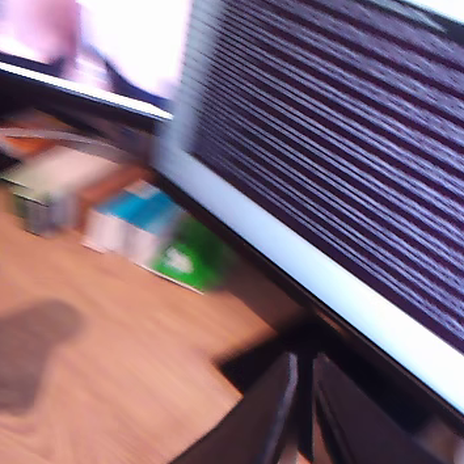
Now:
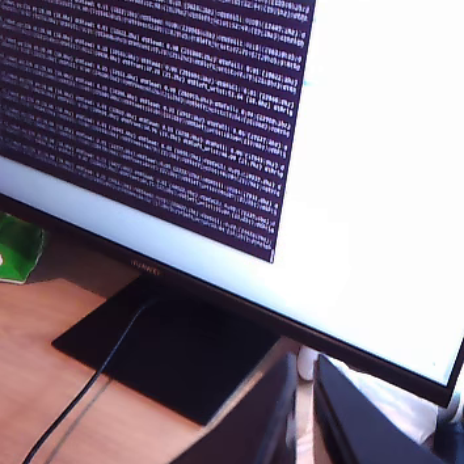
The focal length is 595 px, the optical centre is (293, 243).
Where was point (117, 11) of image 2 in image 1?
[382, 69]
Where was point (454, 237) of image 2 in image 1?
out of view
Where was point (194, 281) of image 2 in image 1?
[377, 352]
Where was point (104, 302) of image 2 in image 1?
[267, 334]
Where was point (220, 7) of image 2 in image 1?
out of view
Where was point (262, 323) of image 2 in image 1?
[442, 420]
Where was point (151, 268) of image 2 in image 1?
[334, 324]
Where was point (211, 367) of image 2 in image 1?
hidden
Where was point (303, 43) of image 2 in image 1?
out of view
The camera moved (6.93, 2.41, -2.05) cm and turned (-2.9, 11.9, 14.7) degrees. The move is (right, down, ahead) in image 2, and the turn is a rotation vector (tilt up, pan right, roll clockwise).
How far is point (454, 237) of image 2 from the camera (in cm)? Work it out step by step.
In image 1: out of view, so can't triangulate
Estimated depth ≈ 39.5 cm
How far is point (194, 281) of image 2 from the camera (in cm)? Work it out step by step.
In image 1: (377, 352)
Lens distortion: small
Without the rotation = (377, 352) rotated by (2.9, -11.9, -14.7) degrees = (275, 312)
Disparity in x = 275 - 194 = 81 px
Pixels from centre = 275 - 293 = -18 px
Depth = (focal length × move right - pixels from centre × move ahead) / disparity = (595 × 6.93 - (-18) × (-2.05)) / 81 = (4123.35 - 36.9) / 81 = 4086.45 / 81 = 50.4 cm
